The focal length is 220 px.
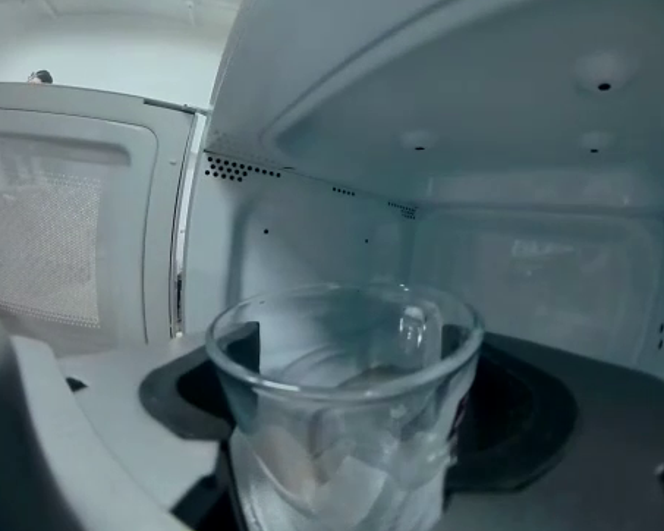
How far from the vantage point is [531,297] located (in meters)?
0.181

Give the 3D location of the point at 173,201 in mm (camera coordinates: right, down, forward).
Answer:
(-117, -42, 139)

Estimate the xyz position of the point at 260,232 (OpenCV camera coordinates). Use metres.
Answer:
(-0.062, -0.027, 0.186)

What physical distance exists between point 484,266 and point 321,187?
20.1 cm

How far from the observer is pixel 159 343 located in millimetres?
157

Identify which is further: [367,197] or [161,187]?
[367,197]

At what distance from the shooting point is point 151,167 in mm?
125

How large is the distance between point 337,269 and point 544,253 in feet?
0.729

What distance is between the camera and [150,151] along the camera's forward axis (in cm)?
12.1

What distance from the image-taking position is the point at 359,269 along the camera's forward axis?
0.278 metres

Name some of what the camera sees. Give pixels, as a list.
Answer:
- clear glass cup [345, 418]

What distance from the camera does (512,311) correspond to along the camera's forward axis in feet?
0.649

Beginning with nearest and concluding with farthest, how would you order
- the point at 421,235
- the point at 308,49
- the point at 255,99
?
the point at 308,49, the point at 255,99, the point at 421,235

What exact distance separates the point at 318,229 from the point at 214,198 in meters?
0.106

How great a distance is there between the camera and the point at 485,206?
0.192 m

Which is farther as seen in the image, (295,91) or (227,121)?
(227,121)

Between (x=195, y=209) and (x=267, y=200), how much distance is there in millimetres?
58

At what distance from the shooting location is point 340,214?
0.231m
